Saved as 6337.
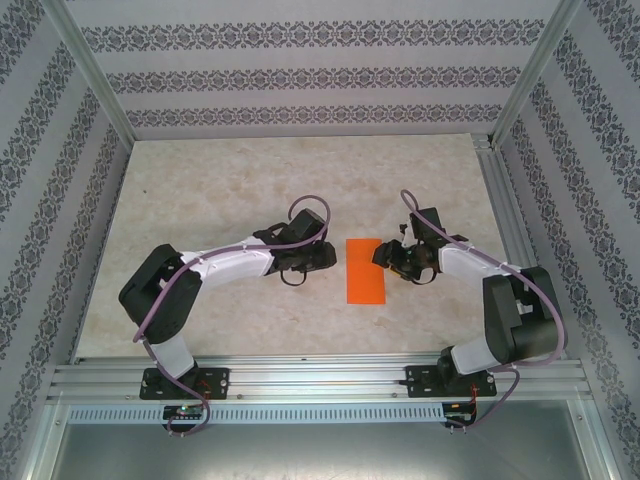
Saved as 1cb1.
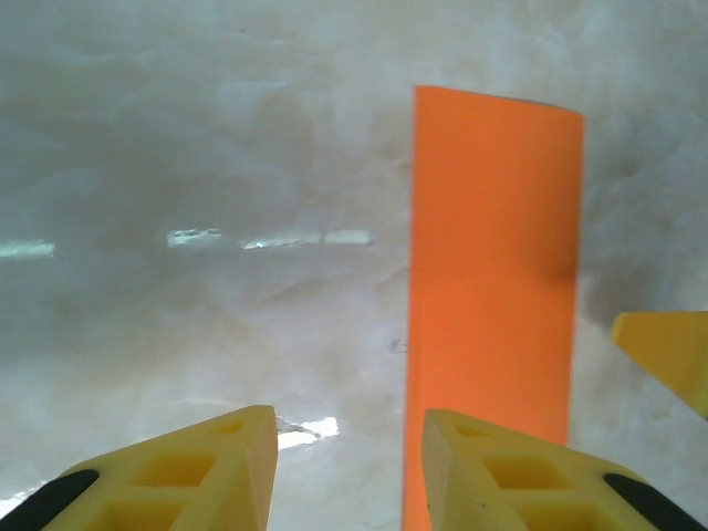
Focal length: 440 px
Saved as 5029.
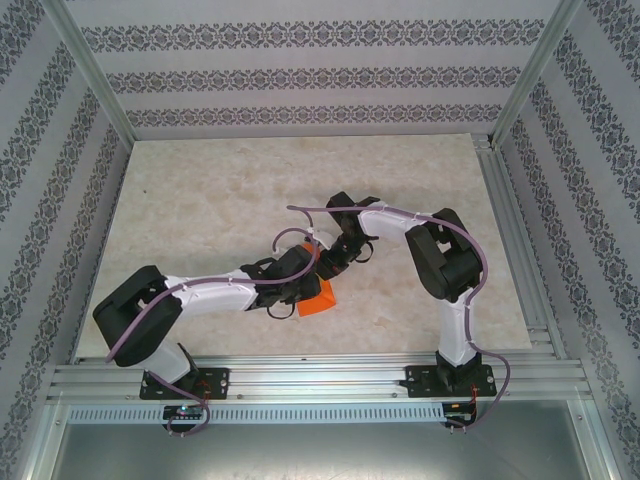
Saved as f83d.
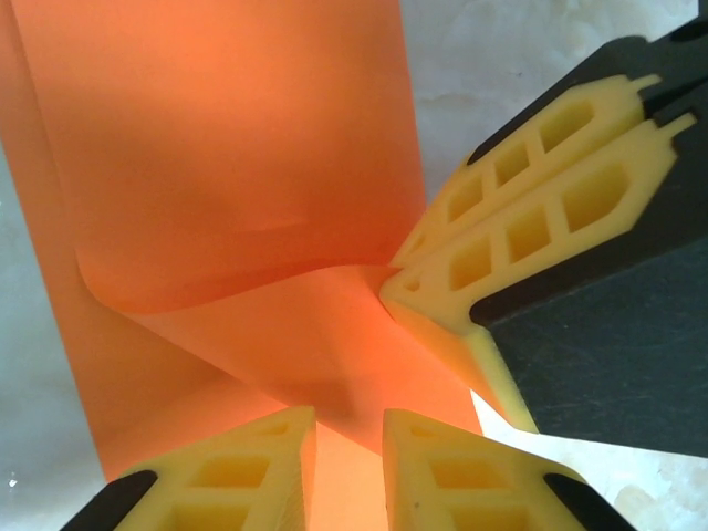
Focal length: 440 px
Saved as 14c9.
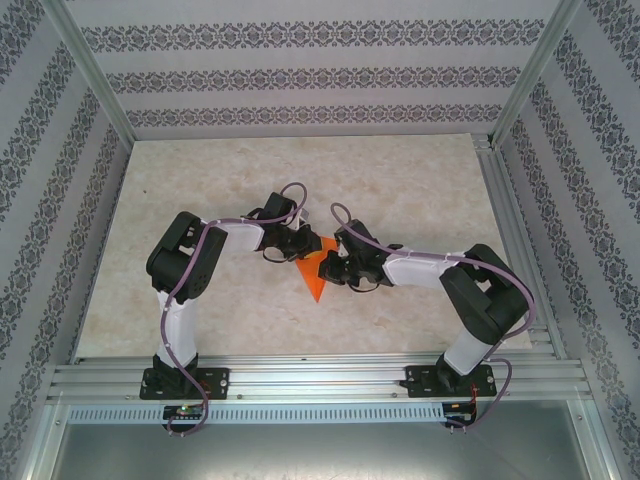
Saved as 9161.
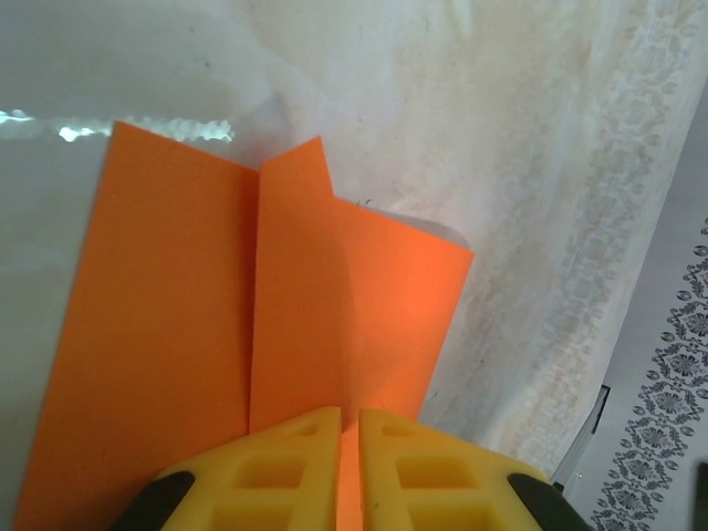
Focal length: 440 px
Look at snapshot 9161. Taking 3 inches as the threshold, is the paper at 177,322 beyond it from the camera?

no

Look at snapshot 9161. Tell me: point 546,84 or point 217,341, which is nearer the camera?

point 217,341

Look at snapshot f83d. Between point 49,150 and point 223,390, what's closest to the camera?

point 49,150

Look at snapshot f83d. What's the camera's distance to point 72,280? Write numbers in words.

four inches

